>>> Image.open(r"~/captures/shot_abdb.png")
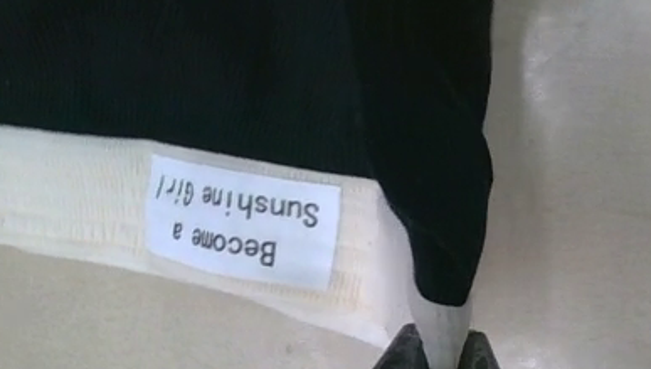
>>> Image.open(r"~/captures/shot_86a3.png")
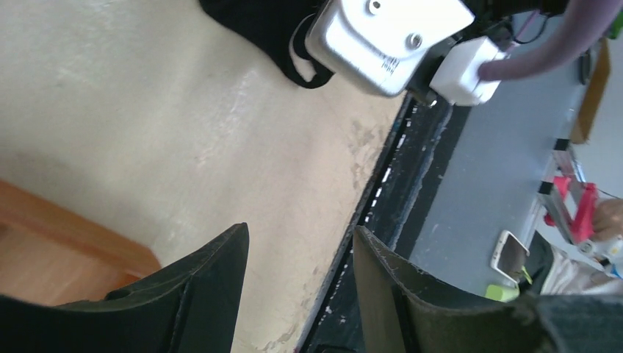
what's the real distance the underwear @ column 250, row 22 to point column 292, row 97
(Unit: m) 0.069
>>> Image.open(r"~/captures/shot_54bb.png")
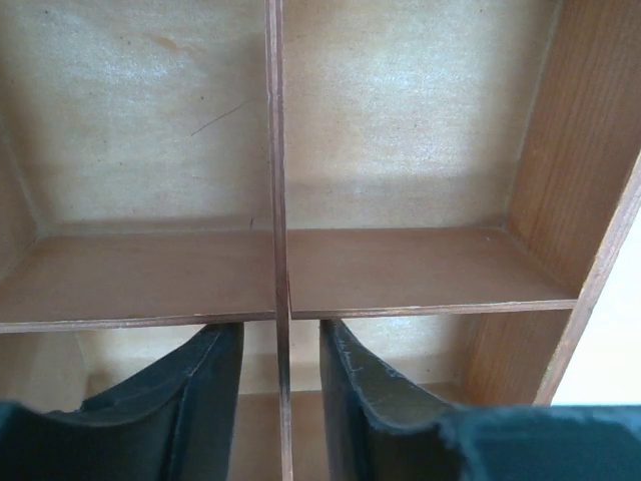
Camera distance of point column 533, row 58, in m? 0.131
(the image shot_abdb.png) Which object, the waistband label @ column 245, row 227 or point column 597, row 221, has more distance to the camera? waistband label @ column 245, row 227
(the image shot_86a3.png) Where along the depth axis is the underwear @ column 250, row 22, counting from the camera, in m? 0.238
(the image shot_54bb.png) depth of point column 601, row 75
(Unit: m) 0.113
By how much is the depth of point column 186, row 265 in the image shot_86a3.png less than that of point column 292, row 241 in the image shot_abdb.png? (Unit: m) 0.114
